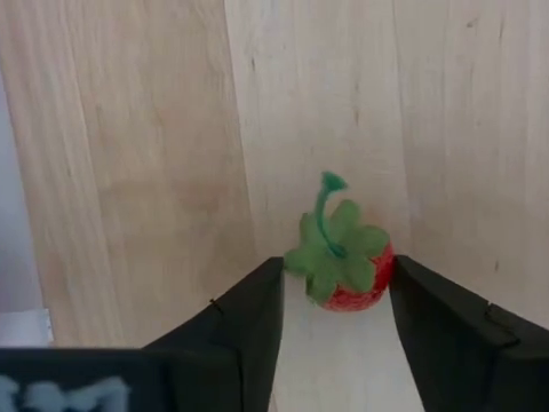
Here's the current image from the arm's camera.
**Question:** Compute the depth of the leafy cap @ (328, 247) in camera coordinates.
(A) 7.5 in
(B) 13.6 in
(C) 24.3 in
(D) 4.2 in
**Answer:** (D)

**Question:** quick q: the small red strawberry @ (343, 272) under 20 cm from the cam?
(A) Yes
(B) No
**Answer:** (A)

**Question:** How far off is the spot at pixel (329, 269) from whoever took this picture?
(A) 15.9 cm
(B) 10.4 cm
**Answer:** (B)

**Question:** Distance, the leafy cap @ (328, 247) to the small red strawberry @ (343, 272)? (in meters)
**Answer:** 0.008 m

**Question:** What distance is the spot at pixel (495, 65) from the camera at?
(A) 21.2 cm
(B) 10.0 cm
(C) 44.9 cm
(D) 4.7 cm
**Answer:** (B)

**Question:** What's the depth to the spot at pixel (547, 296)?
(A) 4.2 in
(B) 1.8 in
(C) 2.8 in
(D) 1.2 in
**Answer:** (A)

